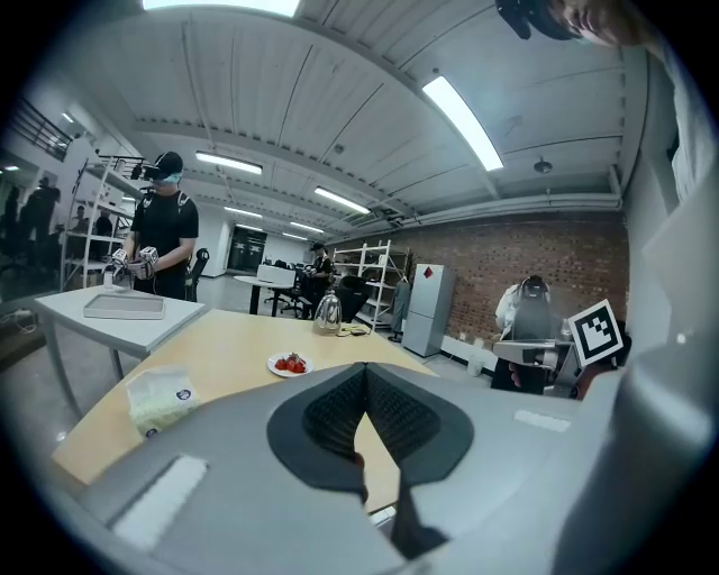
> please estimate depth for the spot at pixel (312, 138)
1.88 m
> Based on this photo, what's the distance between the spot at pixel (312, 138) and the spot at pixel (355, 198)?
1.80 m
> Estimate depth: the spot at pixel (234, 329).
0.64 m
